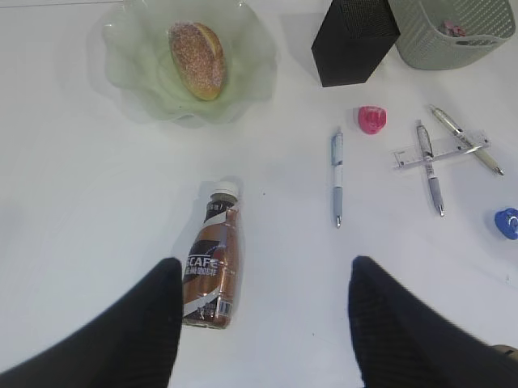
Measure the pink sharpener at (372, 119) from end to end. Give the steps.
Real span ≈ 4.0 cm
Endpoints: (372, 106), (372, 133)
Apparent span = 133 − 106 = 27 px
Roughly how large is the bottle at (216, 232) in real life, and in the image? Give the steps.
Real span ≈ 16.4 cm
Endpoints: (203, 326), (224, 182)
Apparent span = √((224 − 203)² + (326 − 182)²) = 146 px
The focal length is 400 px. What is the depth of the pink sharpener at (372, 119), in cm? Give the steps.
Distance from the camera = focal length × real span ÷ apparent span = 400 × 4.0 ÷ 27 = 59.3 cm
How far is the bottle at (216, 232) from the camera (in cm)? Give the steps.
Distance from the camera = focal length × real span ÷ apparent span = 400 × 16.4 ÷ 146 = 44.9 cm
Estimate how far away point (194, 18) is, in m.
0.562
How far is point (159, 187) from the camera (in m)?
0.497
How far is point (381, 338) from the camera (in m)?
0.093
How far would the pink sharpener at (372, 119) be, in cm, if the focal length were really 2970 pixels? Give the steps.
Distance from the camera = focal length × real span ÷ apparent span = 2970 × 4.0 ÷ 27 = 440.0 cm
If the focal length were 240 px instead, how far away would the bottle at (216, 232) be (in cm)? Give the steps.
Distance from the camera = focal length × real span ÷ apparent span = 240 × 16.4 ÷ 146 = 27.0 cm
